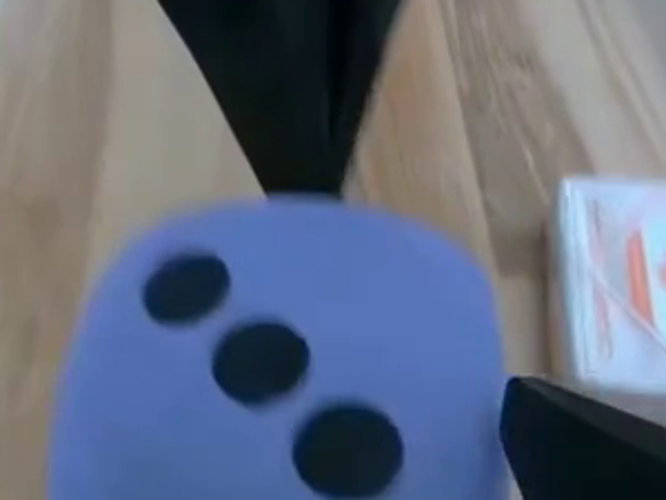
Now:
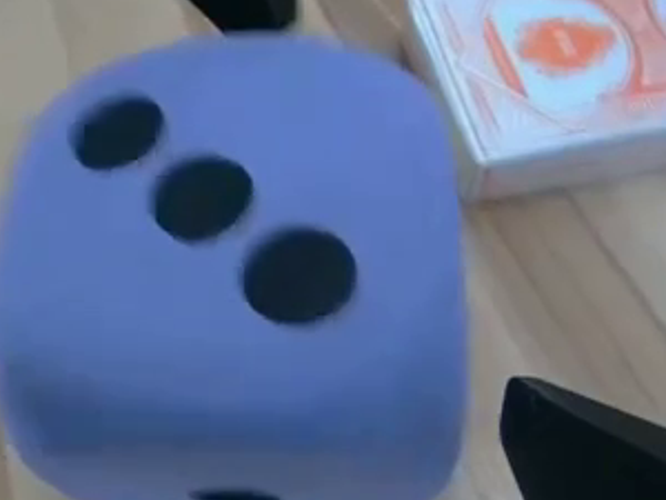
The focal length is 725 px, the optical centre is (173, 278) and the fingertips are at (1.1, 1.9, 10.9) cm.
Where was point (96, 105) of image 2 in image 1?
[168, 255]
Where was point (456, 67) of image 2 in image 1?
[587, 273]
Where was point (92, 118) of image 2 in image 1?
[162, 268]
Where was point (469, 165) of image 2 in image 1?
[568, 378]
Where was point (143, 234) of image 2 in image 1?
[199, 385]
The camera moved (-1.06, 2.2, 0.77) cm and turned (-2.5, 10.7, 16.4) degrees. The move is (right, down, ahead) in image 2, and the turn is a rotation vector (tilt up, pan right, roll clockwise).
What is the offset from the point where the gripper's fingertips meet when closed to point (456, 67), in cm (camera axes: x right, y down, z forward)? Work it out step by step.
In image 1: (587, 273)
Lens distortion: small
With the camera's turn undone = (587, 273) rotated by (2.5, -10.7, -16.4) degrees = (405, 154)
Parallax in y = 154 − 67 = 87 px
Pixels from centre = 154 − 278 = -124 px
Depth = (focal length × move down − pixels from centre × move ahead) / parallax = (725 × 2.2 − (-124) × 0.77) / 87 = (1595 − (-95.48)) / 87 = 1690.48 / 87 = 19.4 cm
Right of the camera = (x − centre x) × depth / focal length = (456 − 173) × 19.4 / 725 = 7.6 cm
Down from the camera = (y − centre y) × depth / focal length = (67 − 278) × 19.4 / 725 = -5.6 cm
From the fingertips = (right, down, depth) − fingertips = (7.6, -5.6, 19.4) − (1.1, 1.9, 10.9) = (6.5, -7.5, 8.5) cm
Would closing now pinch that exact spot? no
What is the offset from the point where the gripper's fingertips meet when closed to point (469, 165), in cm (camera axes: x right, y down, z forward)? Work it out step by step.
In image 1: (568, 378)
Lens distortion: small
With the camera's turn undone = (568, 378) rotated by (2.5, -10.7, -16.4) degrees = (414, 252)
Parallax in y = 252 − 165 = 87 px
Pixels from centre = 252 − 278 = -26 px
Depth = (focal length × move down − pixels from centre × move ahead) / parallax = (725 × 2.2 − (-26) × 0.77) / 87 = (1595 − (-20.02)) / 87 = 1615.02 / 87 = 18.6 cm
Right of the camera = (x − centre x) × depth / focal length = (469 − 173) × 18.6 / 725 = 7.6 cm
Down from the camera = (y − centre y) × depth / focal length = (165 − 278) × 18.6 / 725 = -2.9 cm
From the fingertips = (right, down, depth) − fingertips = (7.6, -2.9, 18.6) − (1.1, 1.9, 10.9) = (6.5, -4.8, 7.7) cm
Would closing now pinch that exact spot? no
